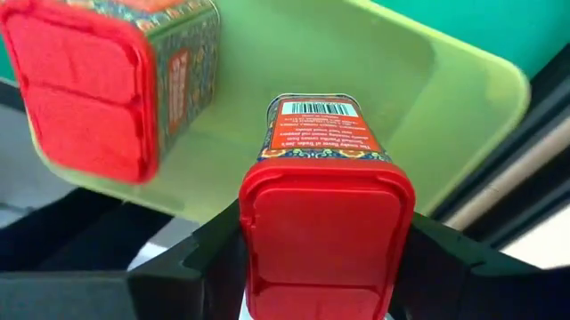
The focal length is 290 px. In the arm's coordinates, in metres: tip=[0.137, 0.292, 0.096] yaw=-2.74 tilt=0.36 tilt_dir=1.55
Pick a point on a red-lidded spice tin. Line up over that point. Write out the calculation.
Red-lidded spice tin: pixel (325, 232)
Going straight down, the gripper lands at: (316, 211)
Error right in the picture ≈ 0.004 m
Error up in the picture ≈ 0.019 m (measured in the arm's xy plane; from this camera angle, the point appears below the landing spot)
Picture right, in the arm's axes = (cos(yaw), sin(yaw)) = (cos(-2.74), sin(-2.74)) = (-0.920, -0.391)
Picture up, in the arm's axes = (-sin(yaw), cos(yaw)) = (0.391, -0.920)
Move = error right × picture right + error up × picture up = 0.004 × (-0.920, -0.391) + 0.019 × (0.391, -0.920) = (0.004, -0.019) m
Goal = tip + move = (0.137, 0.292) + (0.004, -0.019) = (0.141, 0.273) m
Length of the move = √(0.004² + (-0.019)²) = 0.019 m
Lined up already (within 0.02 m)? 0.019 < 0.02, so yes
